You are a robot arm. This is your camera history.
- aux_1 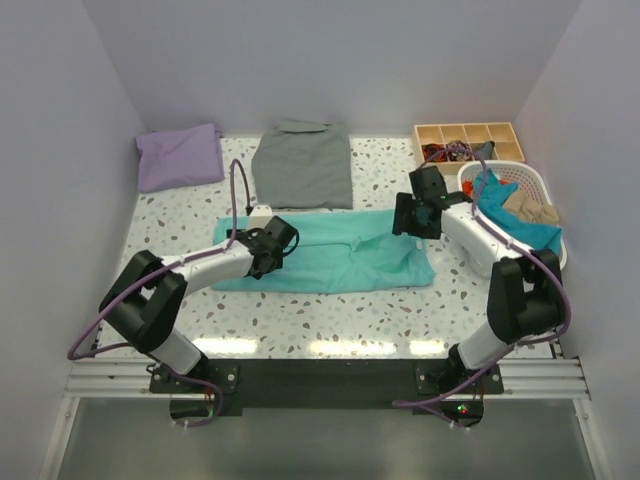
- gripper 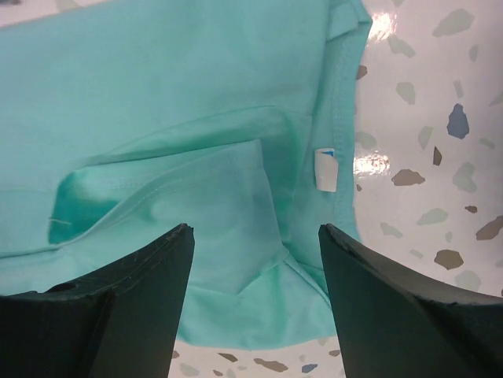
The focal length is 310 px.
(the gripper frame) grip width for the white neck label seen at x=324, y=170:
1.6 centimetres
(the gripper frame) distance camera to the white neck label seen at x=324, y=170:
20.5 centimetres
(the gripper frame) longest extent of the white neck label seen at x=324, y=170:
2.9 centimetres
